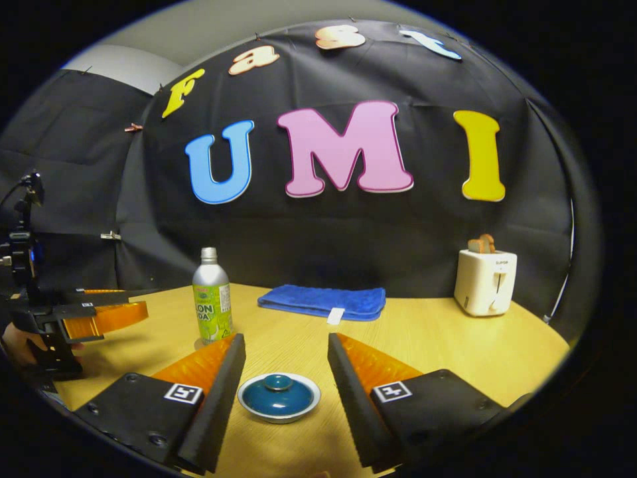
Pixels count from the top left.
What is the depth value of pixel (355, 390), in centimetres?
Approximately 7.2 cm.
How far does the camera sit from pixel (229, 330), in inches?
Approximately 13.7 in.
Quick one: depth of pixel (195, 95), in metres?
Approximately 0.770 m.
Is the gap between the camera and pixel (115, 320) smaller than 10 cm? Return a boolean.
False
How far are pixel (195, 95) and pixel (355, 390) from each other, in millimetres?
Approximately 1368 mm.
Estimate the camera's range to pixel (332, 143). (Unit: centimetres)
Approximately 63.7 cm.
